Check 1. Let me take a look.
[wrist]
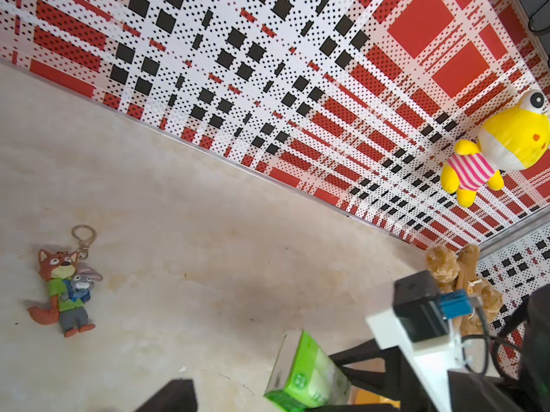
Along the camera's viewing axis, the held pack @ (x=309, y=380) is 9.1 inches out.
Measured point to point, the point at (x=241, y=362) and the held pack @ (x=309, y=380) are 6.0 inches apart.
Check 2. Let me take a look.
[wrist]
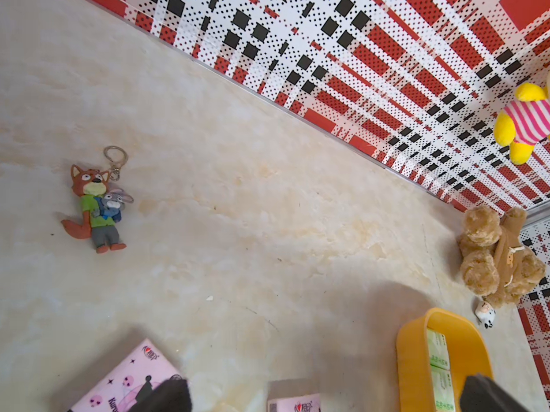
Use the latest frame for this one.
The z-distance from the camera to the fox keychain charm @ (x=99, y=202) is 11.8 inches.
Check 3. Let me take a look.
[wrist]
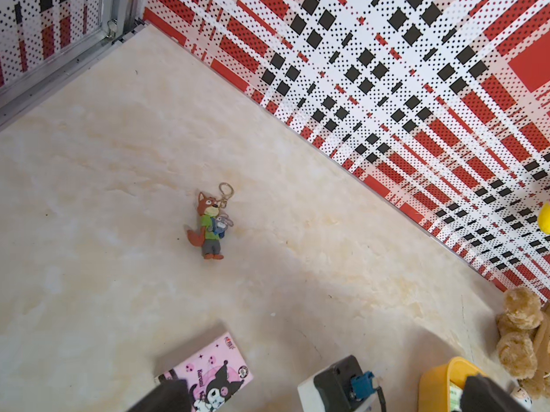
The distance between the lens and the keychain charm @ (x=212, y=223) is 14.9 inches.
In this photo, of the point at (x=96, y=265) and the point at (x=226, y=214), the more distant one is the point at (x=226, y=214).
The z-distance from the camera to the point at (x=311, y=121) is 23.3 inches.
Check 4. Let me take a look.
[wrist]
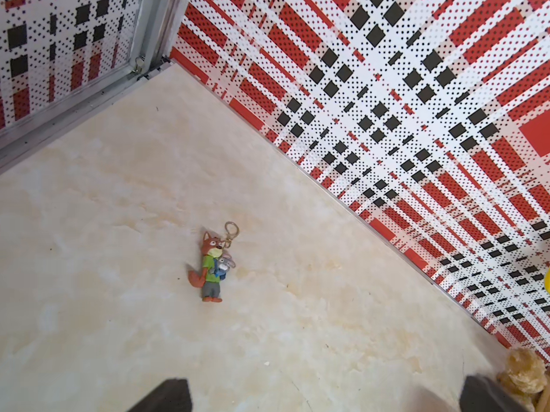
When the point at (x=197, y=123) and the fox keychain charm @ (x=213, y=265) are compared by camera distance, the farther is the point at (x=197, y=123).
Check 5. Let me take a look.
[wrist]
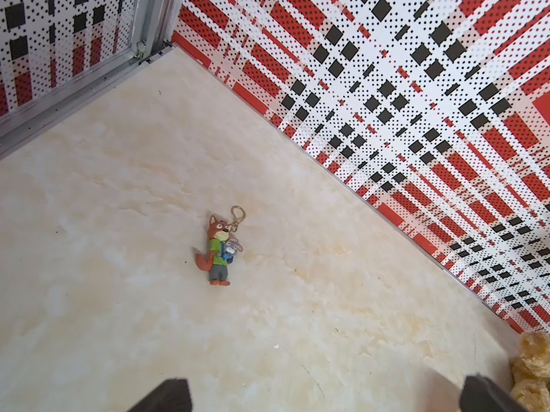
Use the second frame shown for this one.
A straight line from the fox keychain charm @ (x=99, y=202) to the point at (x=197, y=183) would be 4.2 inches long.
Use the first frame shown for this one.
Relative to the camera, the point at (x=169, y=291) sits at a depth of 14.4 inches.
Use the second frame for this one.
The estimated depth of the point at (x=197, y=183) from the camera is 15.0 inches.
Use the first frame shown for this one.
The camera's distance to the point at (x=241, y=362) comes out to 14.1 inches.
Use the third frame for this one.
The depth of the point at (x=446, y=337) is 20.4 inches.
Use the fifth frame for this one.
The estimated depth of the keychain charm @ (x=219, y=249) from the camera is 14.4 inches.
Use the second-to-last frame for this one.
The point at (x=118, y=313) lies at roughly 12.6 inches from the camera.
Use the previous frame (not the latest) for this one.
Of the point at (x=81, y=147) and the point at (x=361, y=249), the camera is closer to the point at (x=81, y=147).
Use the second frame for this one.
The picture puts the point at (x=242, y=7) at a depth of 17.6 inches.
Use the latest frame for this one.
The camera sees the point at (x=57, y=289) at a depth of 11.7 inches.
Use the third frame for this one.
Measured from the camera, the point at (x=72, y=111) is 15.2 inches away.
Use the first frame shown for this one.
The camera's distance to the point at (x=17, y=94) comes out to 16.4 inches.
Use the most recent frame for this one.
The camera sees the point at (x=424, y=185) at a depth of 22.0 inches.
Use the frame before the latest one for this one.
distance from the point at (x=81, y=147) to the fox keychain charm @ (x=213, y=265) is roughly 7.6 inches
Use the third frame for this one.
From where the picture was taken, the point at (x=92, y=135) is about 15.1 inches away.
